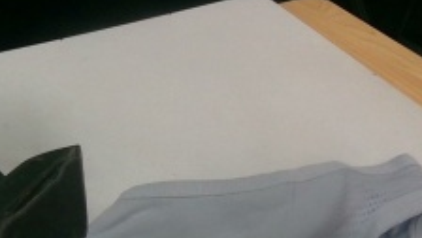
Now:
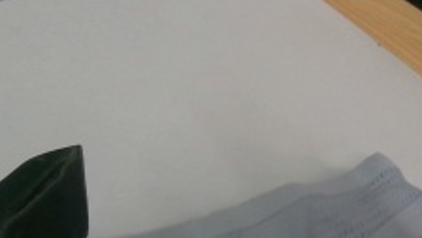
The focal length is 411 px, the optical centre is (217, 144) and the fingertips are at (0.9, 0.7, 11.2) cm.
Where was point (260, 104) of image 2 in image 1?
[281, 115]
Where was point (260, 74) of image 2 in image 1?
[280, 94]
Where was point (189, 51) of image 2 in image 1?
[222, 77]
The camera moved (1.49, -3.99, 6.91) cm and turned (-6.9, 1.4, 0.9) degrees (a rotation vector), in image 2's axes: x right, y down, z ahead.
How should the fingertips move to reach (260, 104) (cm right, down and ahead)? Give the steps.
Same point in image 1: (281, 115)
Lens distortion: small
Without the rotation = (281, 115) rotated by (6.9, -1.4, -0.9) degrees = (271, 64)
Disparity in y = 64 - 104 = -40 px
Pixels from centre = 64 - 144 = -80 px
Depth = (focal length * move down - pixels from centre * move ahead) / disparity = (411 * (-3.99) - (-80) * 6.91) / (-40) = (-1639.89 - (-552.8)) / (-40) = -1087.09 / (-40) = 27.2 cm
Right of the camera = (x - centre x) * depth / focal length = (260 - 217) * 27.2 / 411 = 2.8 cm
Down from the camera = (y - centre y) * depth / focal length = (104 - 144) * 27.2 / 411 = -2.6 cm
From the fingertips = (right, down, depth) - fingertips = (2.8, -2.6, 27.2) - (0.9, 0.7, 11.2) = (1.9, -3.3, 16.0) cm
Would closing now pinch that exact spot? no
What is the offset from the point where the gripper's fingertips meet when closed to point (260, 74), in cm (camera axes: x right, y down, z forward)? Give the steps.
Same point in image 1: (280, 94)
Lens distortion: small
Without the rotation = (280, 94) rotated by (6.9, -1.4, -0.9) degrees = (270, 42)
Disparity in y = 42 - 74 = -32 px
Pixels from centre = 42 - 144 = -102 px
Depth = (focal length * move down - pixels from centre * move ahead) / disparity = (411 * (-3.99) - (-102) * 6.91) / (-32) = (-1639.89 - (-704.82)) / (-32) = -935.07 / (-32) = 29.2 cm
Right of the camera = (x - centre x) * depth / focal length = (260 - 217) * 29.2 / 411 = 3.1 cm
Down from the camera = (y - centre y) * depth / focal length = (74 - 144) * 29.2 / 411 = -5.0 cm
From the fingertips = (right, down, depth) - fingertips = (3.1, -5.0, 29.2) - (0.9, 0.7, 11.2) = (2.2, -5.7, 18.0) cm
Would closing now pinch that exact spot? no
